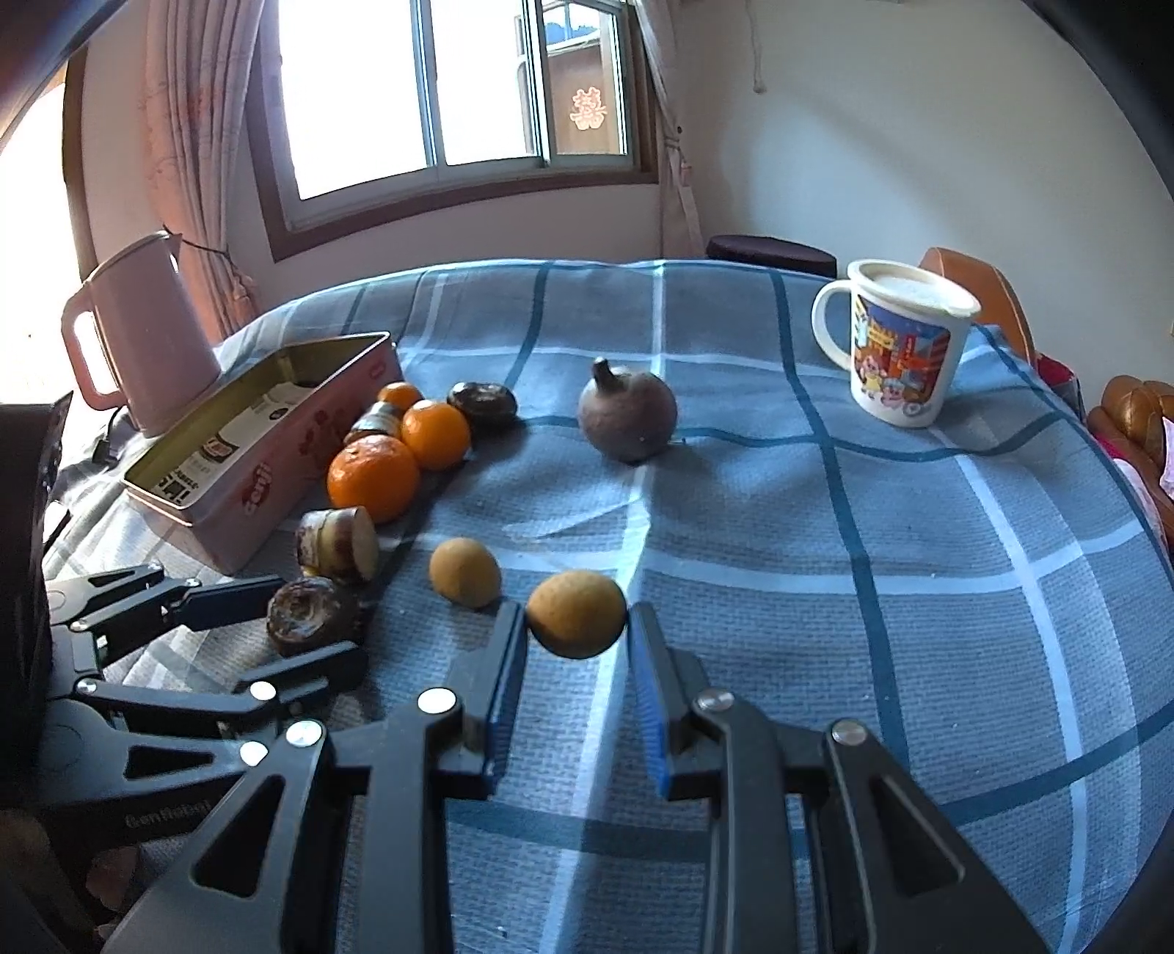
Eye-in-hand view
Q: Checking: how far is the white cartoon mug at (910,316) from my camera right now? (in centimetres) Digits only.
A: 19.2
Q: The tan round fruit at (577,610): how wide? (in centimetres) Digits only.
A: 2.6
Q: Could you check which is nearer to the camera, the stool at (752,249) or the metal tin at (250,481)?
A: metal tin
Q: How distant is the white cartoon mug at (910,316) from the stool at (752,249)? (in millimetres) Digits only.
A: 1819
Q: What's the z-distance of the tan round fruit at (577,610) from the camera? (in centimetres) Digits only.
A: 11.2
